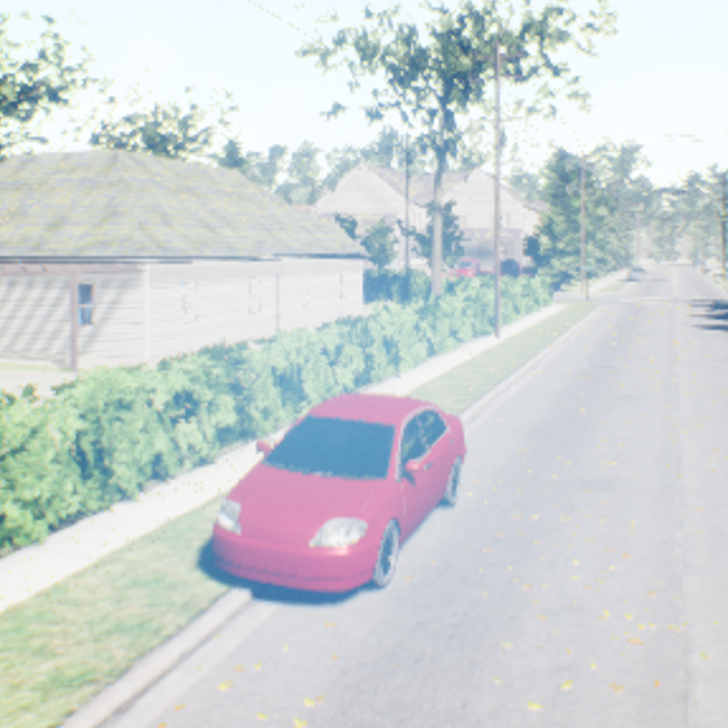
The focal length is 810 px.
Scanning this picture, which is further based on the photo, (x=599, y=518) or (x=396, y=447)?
(x=599, y=518)

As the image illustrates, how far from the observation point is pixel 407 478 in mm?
10036

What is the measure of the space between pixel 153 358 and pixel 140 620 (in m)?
20.3

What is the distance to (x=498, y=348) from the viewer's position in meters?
29.6

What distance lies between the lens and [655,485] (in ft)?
42.9

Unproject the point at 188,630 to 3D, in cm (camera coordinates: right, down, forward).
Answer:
(-166, 247, 825)

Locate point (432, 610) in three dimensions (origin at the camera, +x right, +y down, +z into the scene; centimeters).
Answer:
(72, 248, 886)

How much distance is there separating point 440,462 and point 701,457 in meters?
6.13

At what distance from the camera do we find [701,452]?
594 inches

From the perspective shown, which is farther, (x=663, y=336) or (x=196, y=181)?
(x=196, y=181)

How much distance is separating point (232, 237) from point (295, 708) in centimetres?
2840

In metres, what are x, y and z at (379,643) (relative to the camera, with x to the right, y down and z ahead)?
(0.16, 2.59, 8.19)

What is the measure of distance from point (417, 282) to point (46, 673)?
4852 centimetres

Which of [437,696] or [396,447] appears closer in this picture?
[437,696]

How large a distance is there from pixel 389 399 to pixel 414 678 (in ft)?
14.8

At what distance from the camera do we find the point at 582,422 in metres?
17.7

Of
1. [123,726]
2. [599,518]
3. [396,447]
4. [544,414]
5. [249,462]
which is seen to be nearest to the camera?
[123,726]

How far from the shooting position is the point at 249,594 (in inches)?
361

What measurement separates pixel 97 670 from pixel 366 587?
3.03 meters

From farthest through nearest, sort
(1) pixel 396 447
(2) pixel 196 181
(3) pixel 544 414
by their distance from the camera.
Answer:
1. (2) pixel 196 181
2. (3) pixel 544 414
3. (1) pixel 396 447

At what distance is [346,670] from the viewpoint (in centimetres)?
769

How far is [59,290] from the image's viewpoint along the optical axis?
1139 inches

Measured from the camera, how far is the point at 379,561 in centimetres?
916
